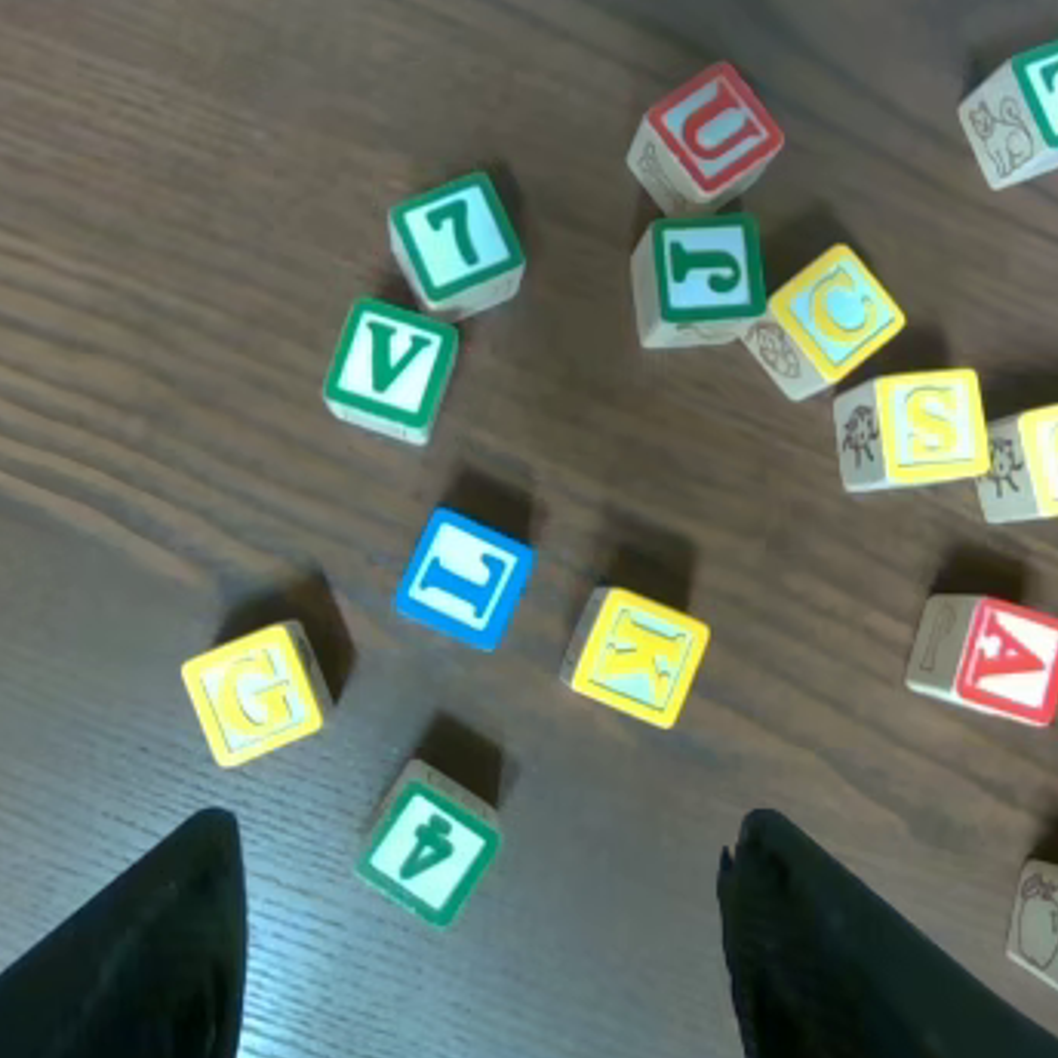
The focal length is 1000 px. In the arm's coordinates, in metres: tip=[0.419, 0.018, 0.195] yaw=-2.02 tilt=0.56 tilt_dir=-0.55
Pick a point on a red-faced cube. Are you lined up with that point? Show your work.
Red-faced cube: at (994, 650)
Where the gripper would land: (430, 695)
Offset right in the picture ≈ 0.154 m
Offset up in the picture ≈ 0.015 m
Picture right, in the arm's axes = (cos(yaw), sin(yaw)) = (cos(-2.02), sin(-2.02)) = (-0.434, -0.901)
Picture up, in the arm's axes = (-sin(yaw), cos(yaw)) = (0.901, -0.434)
Move = offset right * picture right + offset up * picture up = 0.154 * (-0.434, -0.901) + 0.015 * (0.901, -0.434) = (-0.053, -0.145) m
New position = tip + move = (0.419, 0.018) + (-0.053, -0.145) = (0.366, -0.127) m
Distance to move = sqrt((-0.053)^2 + (-0.145)^2) = 0.154 m
Lined up (within 0.02 m)? 0.154 >= 0.02, so no
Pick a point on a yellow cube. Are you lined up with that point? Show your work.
Yellow cube: at (638, 647)
Where the gripper would land: (430, 695)
Offset right in the picture ≈ 0.055 m
Offset up in the picture ≈ 0.015 m
Picture right, in the arm's axes = (cos(yaw), sin(yaw)) = (cos(-2.02), sin(-2.02)) = (-0.434, -0.901)
Picture up, in the arm's axes = (-sin(yaw), cos(yaw)) = (0.901, -0.434)
Move = offset right * picture right + offset up * picture up = 0.055 * (-0.434, -0.901) + 0.015 * (0.901, -0.434) = (-0.010, -0.056) m
New position = tip + move = (0.419, 0.018) + (-0.010, -0.056) = (0.409, -0.038) m
Distance to move = sqrt((-0.010)^2 + (-0.056)^2) = 0.057 m
Lined up (within 0.02 m)? 0.057 >= 0.02, so no
